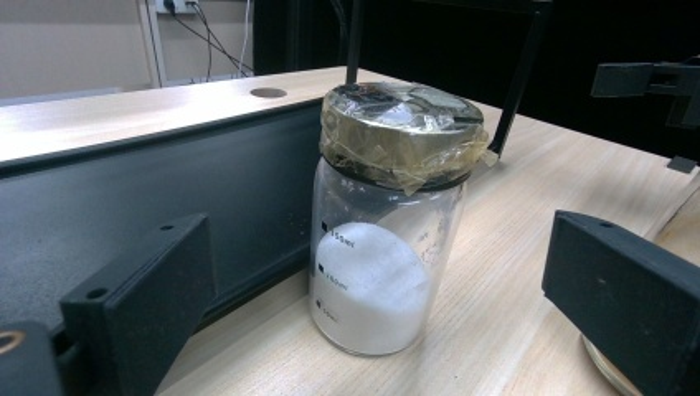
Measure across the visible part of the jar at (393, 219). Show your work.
True size ~ 5.6 cm
Endpoints: (313, 211), (456, 226)
Size in pixels = sqrt((456 - 313)**2 + (226 - 211)**2) = 144 px
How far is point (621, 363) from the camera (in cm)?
7.1
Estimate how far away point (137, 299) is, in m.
0.06
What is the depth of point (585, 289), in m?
0.08
